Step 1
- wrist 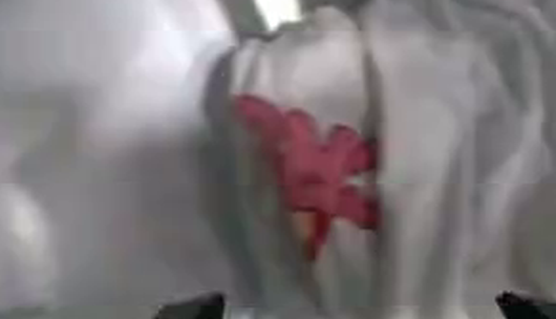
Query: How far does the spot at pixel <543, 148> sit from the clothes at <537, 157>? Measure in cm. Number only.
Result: 0.5
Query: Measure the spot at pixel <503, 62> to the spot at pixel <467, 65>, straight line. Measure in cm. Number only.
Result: 1.6
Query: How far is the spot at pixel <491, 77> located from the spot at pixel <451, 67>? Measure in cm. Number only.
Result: 1.8
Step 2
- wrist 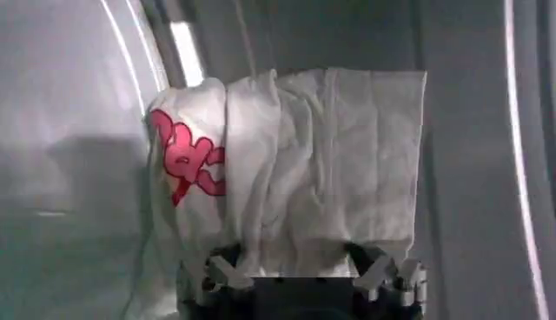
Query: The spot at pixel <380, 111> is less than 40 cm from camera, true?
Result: Yes.
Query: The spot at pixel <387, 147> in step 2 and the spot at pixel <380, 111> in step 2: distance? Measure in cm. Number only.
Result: 2.8
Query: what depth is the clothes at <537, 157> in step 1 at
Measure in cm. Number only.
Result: 26.3
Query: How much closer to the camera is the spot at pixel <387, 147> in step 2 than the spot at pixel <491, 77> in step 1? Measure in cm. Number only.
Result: 4.8
